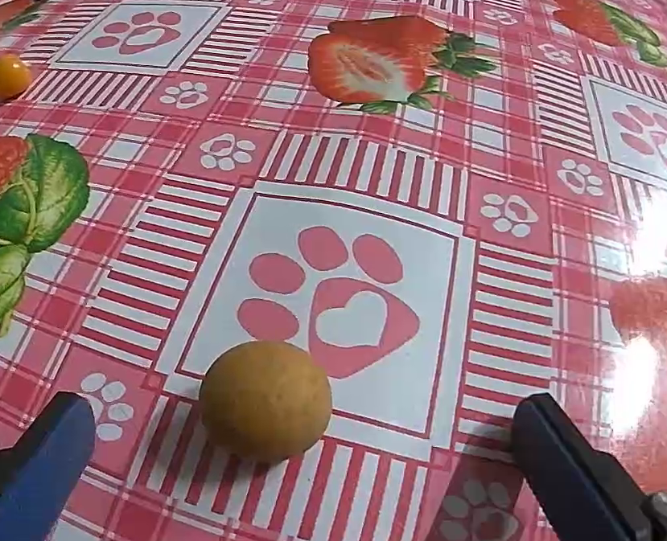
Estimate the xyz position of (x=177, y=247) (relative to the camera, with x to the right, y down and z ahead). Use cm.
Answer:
(-4.6, -0.7, 14.0)

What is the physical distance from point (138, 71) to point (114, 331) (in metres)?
0.127

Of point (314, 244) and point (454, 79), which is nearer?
point (314, 244)

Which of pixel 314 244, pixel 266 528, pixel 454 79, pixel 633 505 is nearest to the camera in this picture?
pixel 633 505

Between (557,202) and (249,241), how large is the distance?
0.347 ft

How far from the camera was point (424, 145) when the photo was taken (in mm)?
171

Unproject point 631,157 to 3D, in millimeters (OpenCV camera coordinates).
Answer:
(127, -47, 180)

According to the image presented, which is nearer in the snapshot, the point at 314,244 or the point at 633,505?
the point at 633,505

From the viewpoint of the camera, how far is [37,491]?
0.072m

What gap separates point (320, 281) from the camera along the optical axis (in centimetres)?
13.6

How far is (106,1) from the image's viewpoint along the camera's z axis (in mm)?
237

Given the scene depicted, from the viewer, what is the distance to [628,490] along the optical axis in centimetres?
6.8

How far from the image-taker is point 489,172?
166 millimetres

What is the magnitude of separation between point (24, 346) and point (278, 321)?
7.3cm

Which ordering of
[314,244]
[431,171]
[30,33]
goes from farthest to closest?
[30,33], [431,171], [314,244]

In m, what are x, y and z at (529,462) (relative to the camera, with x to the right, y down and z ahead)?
(0.044, 0.043, 0.100)

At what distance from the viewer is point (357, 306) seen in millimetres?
132

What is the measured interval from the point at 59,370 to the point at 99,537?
4.6 cm

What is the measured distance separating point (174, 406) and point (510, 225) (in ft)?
0.373

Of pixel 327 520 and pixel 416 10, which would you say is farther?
pixel 416 10

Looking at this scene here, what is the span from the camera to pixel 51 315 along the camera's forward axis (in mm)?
125

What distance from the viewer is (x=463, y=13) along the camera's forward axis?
23.7 centimetres

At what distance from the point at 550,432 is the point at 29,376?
0.129 m
